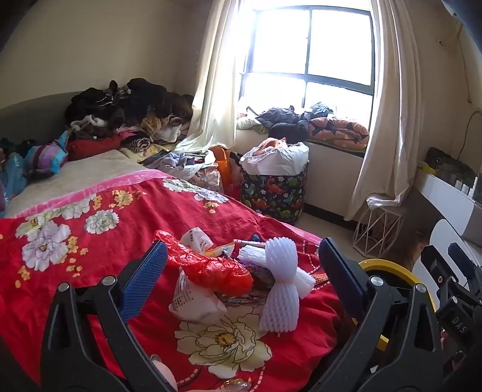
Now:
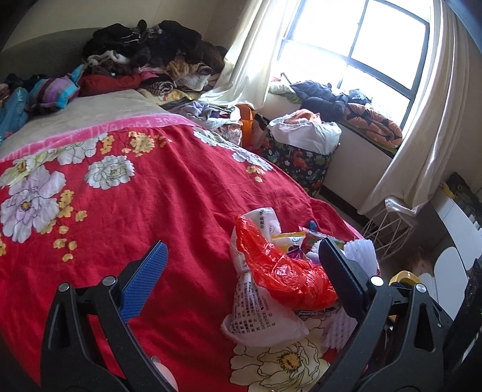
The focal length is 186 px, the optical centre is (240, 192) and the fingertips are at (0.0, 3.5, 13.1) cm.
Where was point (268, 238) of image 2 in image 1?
[197, 248]
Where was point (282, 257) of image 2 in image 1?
[189, 254]
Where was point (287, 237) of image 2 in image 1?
[221, 247]
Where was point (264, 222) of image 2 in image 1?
[193, 237]
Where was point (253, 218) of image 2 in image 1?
[186, 236]
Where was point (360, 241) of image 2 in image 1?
[273, 239]
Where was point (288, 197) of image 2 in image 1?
[236, 220]
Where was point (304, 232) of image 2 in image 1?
[234, 242]
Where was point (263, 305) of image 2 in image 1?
[187, 286]
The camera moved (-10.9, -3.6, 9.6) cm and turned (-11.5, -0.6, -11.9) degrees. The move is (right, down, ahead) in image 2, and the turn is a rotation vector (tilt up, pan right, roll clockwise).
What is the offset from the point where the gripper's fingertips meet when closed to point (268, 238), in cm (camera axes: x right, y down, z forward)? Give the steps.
In image 1: (197, 248)
Lens distortion: small
Without the rotation = (197, 248) rotated by (11.5, 0.6, 11.9) degrees = (194, 200)
Disparity in x = 194 - 268 = -74 px
Pixels from centre = 194 - 240 = -46 px
Depth = (focal length * move right - pixels from centre * move ahead) / disparity = (186 * (-10.9) - (-46) * 9.6) / (-74) = (-2027.4 - (-441.6)) / (-74) = -1585.8 / (-74) = 21.4 cm
Right of the camera: about 3.3 cm
Down from the camera: about 5.5 cm
Offset = (right, down, depth) - fingertips = (3.3, 5.5, 21.4) - (0.0, 3.5, 13.1) = (3.3, 2.0, 8.3) cm
If I closed now, would that point be between the fingertips? no
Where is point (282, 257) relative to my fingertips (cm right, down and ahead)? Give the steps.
In image 1: (189, 254)
Lens distortion: too large to triangulate
Depth: about 12.9 cm
Right of the camera: about 3.1 cm
Down from the camera: about 4.8 cm
Offset = (right, down, depth) - fingertips = (3.1, 4.8, 12.9) - (0.0, 3.5, 13.1) = (3.1, 1.3, -0.2) cm
If I closed now, would that point be between the fingertips? maybe
